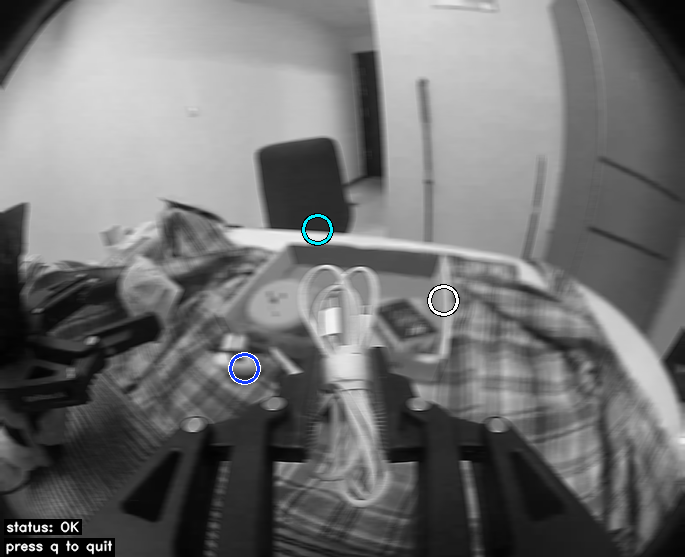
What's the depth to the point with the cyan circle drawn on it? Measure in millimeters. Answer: 1236 millimetres
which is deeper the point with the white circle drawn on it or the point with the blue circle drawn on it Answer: the point with the white circle drawn on it
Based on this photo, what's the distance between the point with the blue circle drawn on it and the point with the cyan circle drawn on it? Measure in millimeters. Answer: 1051 millimetres
